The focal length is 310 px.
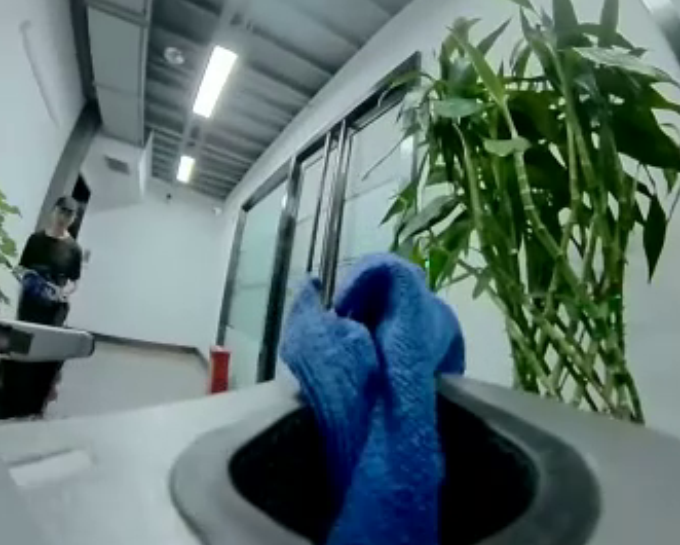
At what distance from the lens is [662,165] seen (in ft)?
1.071

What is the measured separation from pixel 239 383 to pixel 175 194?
12.314 feet

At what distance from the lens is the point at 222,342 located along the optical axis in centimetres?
467.8

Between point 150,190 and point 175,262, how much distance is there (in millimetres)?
1359

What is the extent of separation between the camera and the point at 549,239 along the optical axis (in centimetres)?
38.1

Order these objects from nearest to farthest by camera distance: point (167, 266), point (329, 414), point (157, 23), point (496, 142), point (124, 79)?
point (329, 414) < point (496, 142) < point (157, 23) < point (124, 79) < point (167, 266)

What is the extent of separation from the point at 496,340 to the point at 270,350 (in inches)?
85.83

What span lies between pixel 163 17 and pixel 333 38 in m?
1.628

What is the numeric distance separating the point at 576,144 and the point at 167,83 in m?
4.095

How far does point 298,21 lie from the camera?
83.56 inches

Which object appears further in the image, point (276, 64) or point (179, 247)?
point (179, 247)

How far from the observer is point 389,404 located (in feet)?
0.278

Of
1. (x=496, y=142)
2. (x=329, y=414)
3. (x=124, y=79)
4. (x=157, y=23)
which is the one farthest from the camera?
(x=124, y=79)

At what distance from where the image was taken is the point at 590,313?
0.372 m

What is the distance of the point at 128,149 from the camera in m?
4.051

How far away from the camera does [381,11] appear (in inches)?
74.67

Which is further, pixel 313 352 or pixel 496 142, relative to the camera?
pixel 496 142

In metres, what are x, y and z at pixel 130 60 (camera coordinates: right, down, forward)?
(-2.221, -2.000, 2.465)

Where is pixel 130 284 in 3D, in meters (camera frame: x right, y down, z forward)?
(-3.667, 0.311, 5.128)

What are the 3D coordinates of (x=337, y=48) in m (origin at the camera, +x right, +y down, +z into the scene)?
(-0.082, -1.997, 2.365)

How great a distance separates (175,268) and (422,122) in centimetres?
591.0

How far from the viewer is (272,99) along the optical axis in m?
3.195

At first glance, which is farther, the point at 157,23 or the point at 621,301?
the point at 157,23
